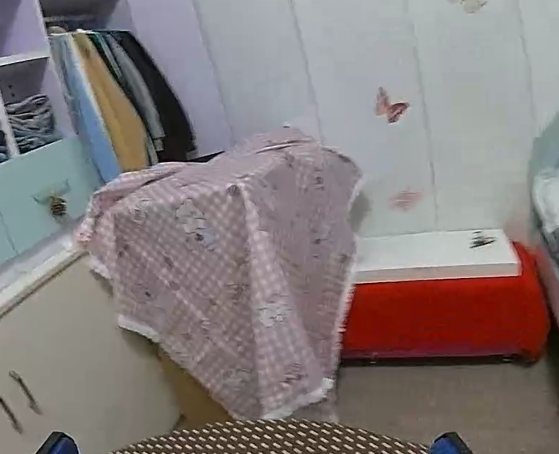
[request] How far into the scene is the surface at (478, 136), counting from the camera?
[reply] It's roughly 143 centimetres from the lens.
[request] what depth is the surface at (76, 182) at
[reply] 118 centimetres.
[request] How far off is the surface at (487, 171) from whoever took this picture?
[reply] Depth: 146 centimetres.
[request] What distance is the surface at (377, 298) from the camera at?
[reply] The camera is 138 centimetres from the surface at (377, 298).
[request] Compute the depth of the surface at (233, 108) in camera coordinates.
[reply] Roughly 165 centimetres.
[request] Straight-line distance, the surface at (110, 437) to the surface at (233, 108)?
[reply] approx 123 centimetres
